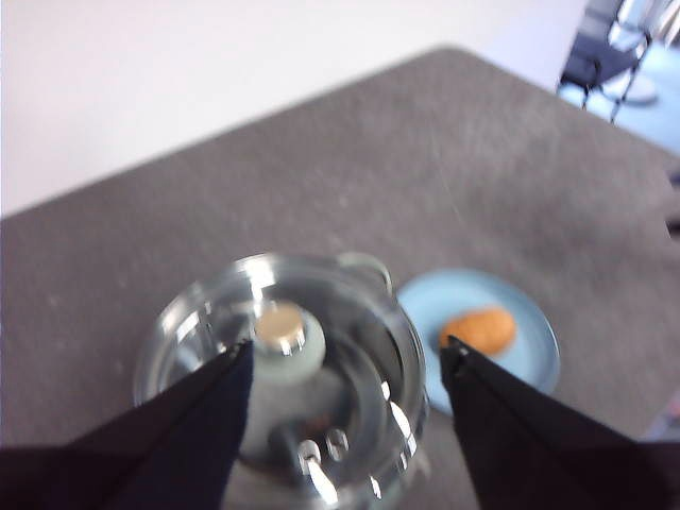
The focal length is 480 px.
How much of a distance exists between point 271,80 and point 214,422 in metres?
0.878

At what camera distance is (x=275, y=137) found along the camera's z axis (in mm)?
869

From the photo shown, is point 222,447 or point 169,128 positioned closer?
point 222,447

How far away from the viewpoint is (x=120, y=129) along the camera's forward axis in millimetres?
755

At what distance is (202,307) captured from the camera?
1.506 feet

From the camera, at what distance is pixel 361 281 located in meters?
0.487

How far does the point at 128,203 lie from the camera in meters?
0.736

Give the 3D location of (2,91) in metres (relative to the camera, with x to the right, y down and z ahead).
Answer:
(-0.442, -0.210, 0.617)

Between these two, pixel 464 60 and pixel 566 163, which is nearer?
pixel 566 163

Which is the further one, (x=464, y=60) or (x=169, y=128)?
(x=464, y=60)

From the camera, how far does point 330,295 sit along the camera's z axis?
0.492 meters

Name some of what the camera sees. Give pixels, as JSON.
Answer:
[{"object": "glass lid", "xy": [288, 372]}]

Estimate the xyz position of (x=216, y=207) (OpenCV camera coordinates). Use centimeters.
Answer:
(-20.0, -7.3, 73.5)

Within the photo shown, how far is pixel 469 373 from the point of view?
0.109 metres

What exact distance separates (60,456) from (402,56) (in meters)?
1.153

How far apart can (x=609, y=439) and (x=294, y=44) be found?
2.992ft

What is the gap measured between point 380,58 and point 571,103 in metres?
0.405

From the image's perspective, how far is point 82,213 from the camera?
0.718 m
